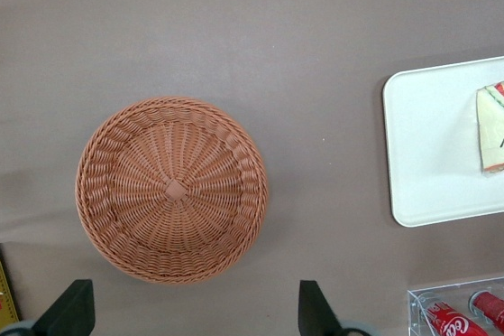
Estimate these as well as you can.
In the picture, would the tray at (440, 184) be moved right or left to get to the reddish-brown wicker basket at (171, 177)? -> left
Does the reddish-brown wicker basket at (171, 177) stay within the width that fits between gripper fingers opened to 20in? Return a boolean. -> True
